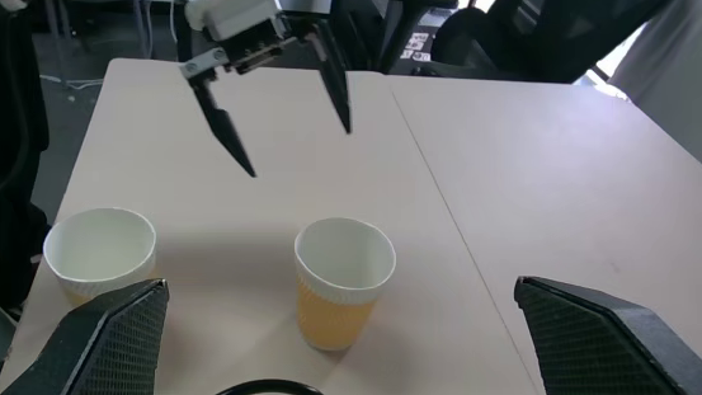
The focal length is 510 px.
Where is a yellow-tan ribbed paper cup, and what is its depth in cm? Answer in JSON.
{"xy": [344, 255], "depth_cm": 39.0}
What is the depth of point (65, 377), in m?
0.064
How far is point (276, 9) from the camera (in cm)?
27.4
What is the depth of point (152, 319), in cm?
9.5
